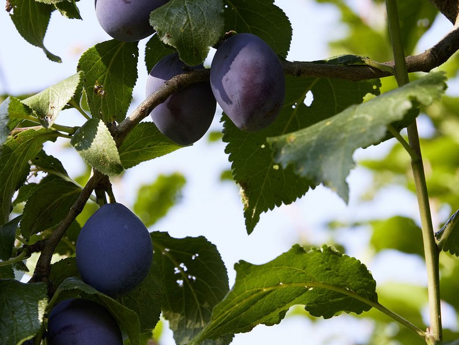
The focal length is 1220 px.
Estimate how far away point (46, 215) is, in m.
0.558
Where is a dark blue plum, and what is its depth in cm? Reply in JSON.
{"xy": [247, 81], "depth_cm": 48.7}
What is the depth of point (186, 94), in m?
0.525
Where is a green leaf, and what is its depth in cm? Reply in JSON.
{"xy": [283, 294], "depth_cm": 51.3}
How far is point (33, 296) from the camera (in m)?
0.481
